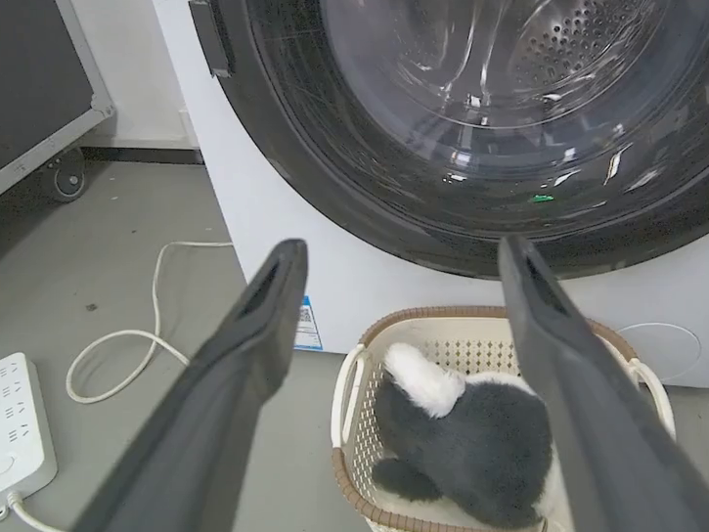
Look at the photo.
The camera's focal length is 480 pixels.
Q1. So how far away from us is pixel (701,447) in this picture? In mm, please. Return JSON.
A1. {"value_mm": 530}

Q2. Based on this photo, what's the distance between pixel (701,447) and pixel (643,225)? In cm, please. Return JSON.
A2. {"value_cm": 34}

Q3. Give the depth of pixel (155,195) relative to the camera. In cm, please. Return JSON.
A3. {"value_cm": 115}

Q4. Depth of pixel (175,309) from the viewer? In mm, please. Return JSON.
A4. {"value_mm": 845}

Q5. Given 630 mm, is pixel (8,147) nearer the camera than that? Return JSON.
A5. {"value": false}

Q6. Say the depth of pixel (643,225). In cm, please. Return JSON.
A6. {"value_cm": 37}

